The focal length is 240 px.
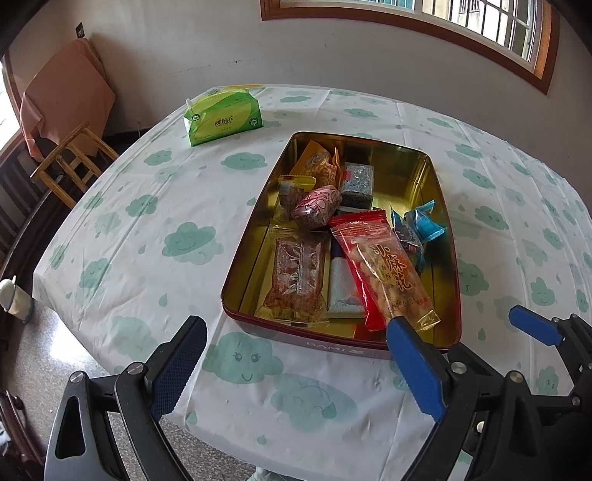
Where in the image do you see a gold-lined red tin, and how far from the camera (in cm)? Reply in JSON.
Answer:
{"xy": [409, 161], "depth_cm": 26.9}

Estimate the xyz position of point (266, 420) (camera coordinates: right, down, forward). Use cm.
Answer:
(-2.3, 13.8, 14.3)

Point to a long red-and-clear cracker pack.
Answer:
(382, 268)

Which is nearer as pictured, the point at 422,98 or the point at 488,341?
the point at 488,341

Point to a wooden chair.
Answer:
[71,170]

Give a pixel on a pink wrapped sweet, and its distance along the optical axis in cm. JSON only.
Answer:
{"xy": [317, 208], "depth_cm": 20.7}

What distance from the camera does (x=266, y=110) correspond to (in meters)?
0.45

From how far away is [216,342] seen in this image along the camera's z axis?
0.18 m

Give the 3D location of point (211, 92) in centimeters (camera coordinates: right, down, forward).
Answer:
(-25.3, -44.9, 57.9)

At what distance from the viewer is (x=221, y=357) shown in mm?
174

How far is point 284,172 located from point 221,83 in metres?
1.37

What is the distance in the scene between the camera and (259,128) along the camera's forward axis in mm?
391

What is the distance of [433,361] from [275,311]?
12.8cm

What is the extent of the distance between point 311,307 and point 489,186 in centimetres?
37.0

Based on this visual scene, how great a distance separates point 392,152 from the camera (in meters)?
0.27

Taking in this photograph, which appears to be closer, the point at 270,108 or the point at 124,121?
the point at 270,108

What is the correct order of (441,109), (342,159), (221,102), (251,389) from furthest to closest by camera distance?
1. (441,109)
2. (221,102)
3. (342,159)
4. (251,389)

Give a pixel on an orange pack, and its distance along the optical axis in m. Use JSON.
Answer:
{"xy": [315, 165], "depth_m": 0.269}

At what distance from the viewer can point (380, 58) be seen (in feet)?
2.75

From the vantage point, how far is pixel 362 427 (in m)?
0.14

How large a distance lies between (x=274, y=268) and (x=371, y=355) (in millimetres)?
109

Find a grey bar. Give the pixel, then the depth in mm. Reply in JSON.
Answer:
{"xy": [357, 183], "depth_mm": 249}

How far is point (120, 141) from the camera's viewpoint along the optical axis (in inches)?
69.63
